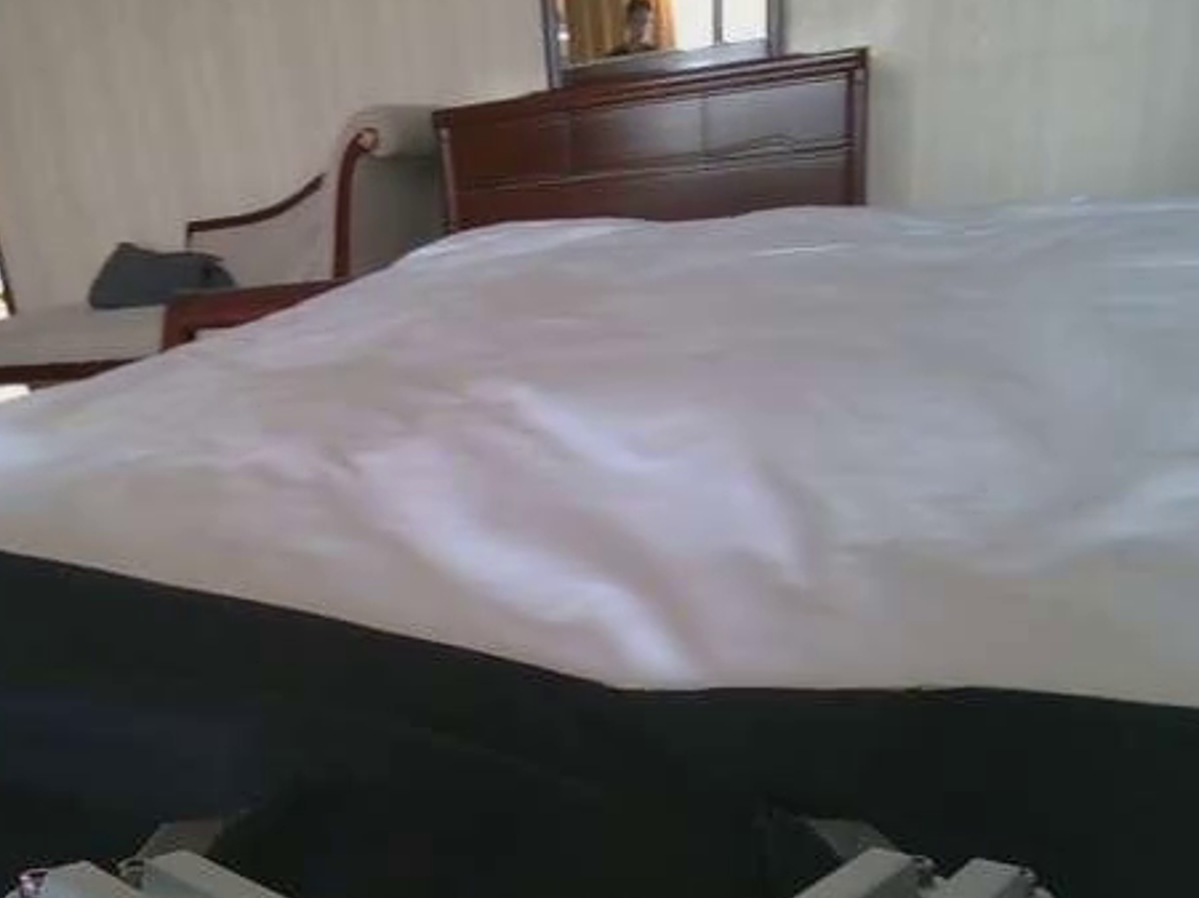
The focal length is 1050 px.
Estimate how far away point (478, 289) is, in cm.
87.0
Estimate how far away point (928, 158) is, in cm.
297.8
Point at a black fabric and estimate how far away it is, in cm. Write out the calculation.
Position in the image: (139, 278)
Edges: (97, 275), (230, 275)
Span in pixels = 230 - 97 = 133 px
True span: about 46.4 cm
Distance = focal length * true span / span in pixels = 1050 * 46.4 / 133 = 366.3 cm
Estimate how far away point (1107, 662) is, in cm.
26.0
